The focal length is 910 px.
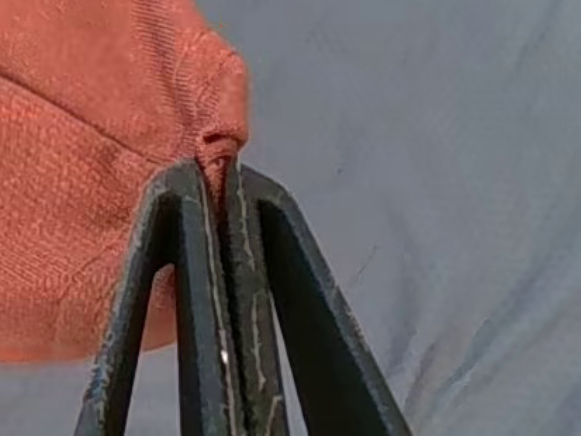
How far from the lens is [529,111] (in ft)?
1.94

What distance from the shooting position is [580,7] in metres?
0.63

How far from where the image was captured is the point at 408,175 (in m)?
0.57

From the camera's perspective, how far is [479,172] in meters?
0.57

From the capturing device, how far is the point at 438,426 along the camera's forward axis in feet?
1.60

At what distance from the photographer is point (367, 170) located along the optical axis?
56.8 cm

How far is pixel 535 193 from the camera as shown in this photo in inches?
22.13
